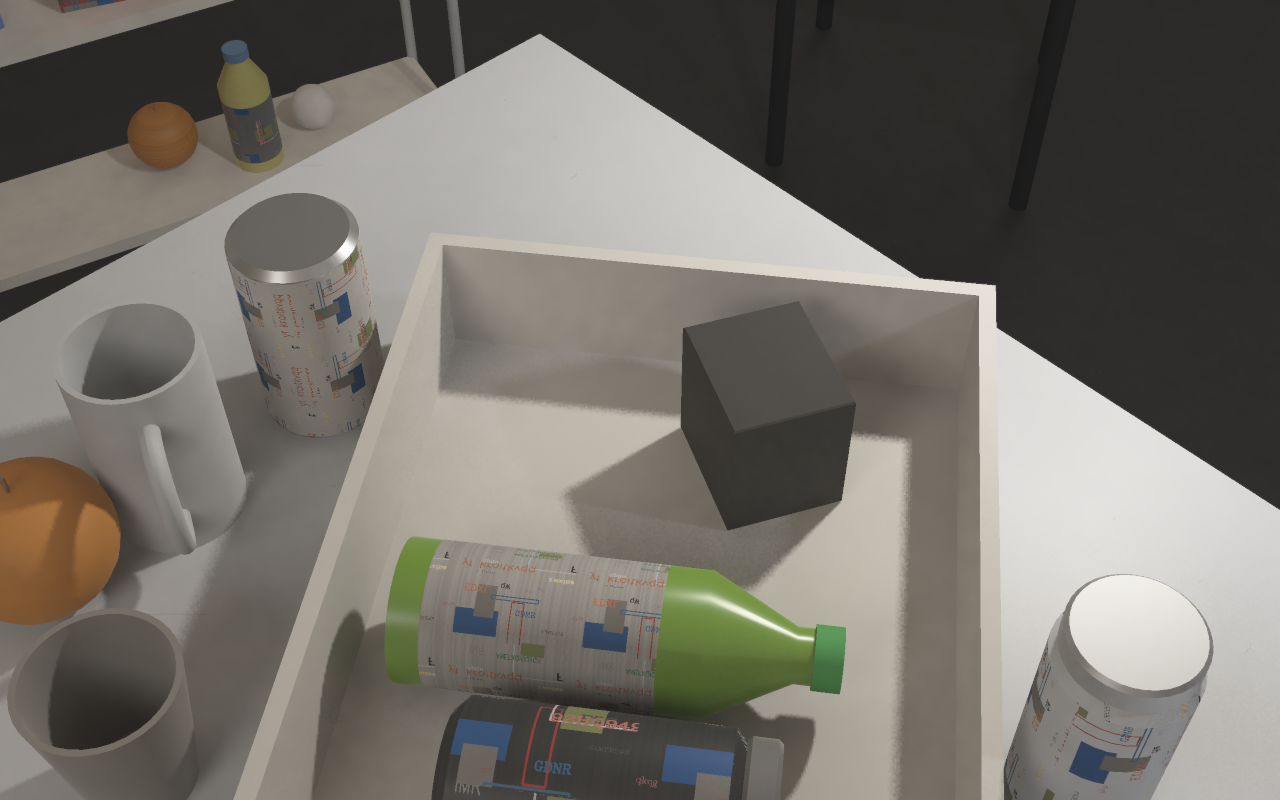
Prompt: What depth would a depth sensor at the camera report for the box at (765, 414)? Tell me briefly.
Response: It's 73.6 cm away.

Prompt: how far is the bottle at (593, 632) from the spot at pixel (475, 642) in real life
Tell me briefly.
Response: Close to 5.2 cm.

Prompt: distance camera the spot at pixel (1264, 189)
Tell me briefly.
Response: About 237.4 cm from the camera.

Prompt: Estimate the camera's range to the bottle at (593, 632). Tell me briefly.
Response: Looks like 67.1 cm.

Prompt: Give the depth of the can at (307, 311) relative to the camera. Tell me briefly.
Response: It's 75.8 cm away.

